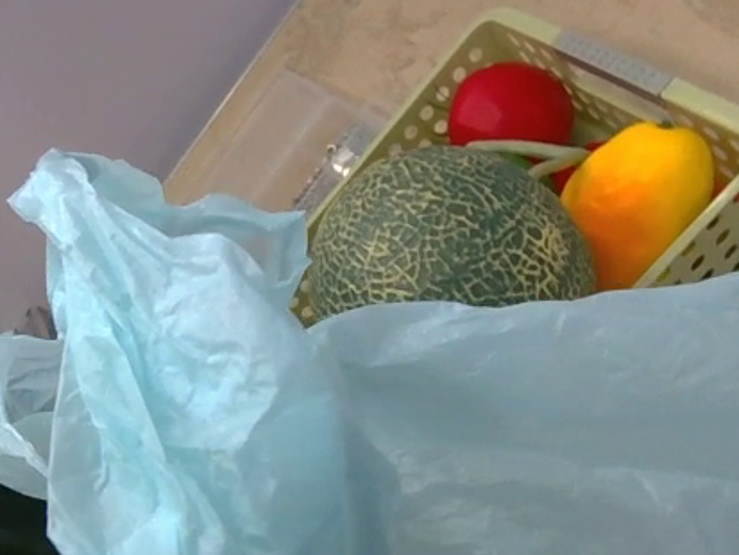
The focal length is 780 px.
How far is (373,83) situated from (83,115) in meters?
0.33

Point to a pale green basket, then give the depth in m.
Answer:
[738,203], 0.357 m

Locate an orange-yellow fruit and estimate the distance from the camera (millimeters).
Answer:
(634,196), 351 millimeters

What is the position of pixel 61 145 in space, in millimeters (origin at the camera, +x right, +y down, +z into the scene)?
(-325, -139, 799)

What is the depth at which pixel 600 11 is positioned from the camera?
55.0 cm

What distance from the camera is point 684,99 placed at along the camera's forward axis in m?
0.38

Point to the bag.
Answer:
(666,434)

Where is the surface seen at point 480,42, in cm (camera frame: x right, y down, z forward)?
(6.5, -14.1, 49.1)

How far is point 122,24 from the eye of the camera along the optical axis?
778mm

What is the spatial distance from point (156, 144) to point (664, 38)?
21.30 inches

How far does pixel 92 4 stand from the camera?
2.475 feet

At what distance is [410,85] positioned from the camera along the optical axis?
25.08 inches

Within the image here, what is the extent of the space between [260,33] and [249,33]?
0.01 meters

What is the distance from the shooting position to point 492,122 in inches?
17.68

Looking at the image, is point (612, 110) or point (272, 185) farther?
point (272, 185)

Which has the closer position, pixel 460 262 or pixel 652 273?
pixel 460 262

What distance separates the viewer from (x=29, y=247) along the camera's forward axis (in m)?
0.83

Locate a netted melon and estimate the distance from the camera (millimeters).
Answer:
(446, 231), 293 millimeters

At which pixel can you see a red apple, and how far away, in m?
(510,99), 0.451 m

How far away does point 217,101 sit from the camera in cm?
86.7

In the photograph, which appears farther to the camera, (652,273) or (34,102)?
(34,102)

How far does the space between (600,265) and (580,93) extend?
5.45 inches
